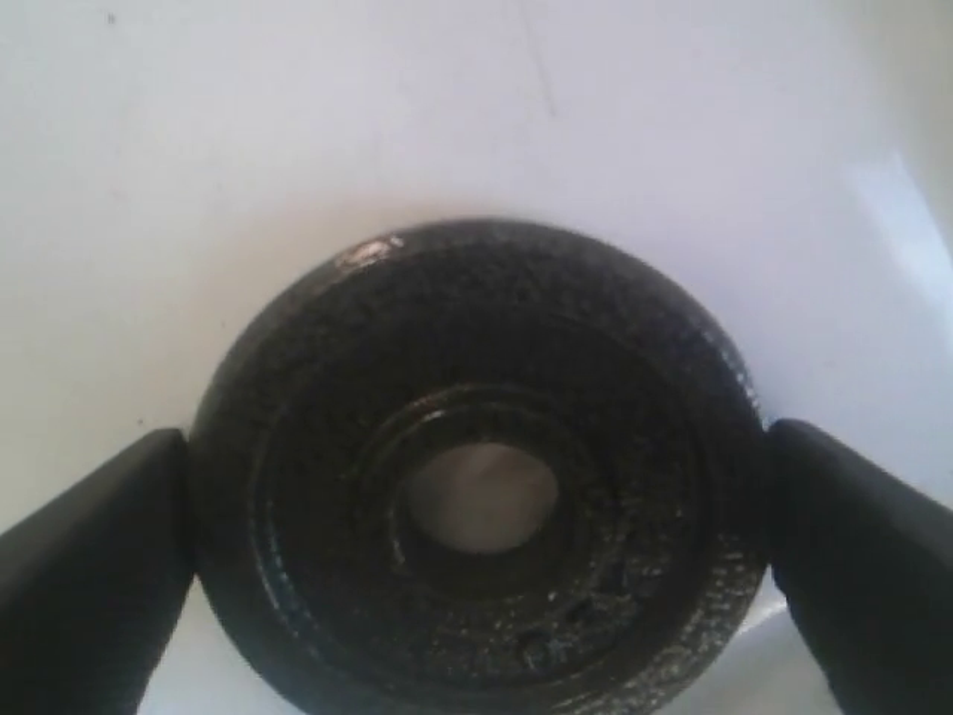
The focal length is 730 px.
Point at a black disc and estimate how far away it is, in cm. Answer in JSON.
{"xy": [527, 338], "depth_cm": 9.5}
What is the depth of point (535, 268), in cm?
9.3
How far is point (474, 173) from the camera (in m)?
0.10
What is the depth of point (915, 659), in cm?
7.8
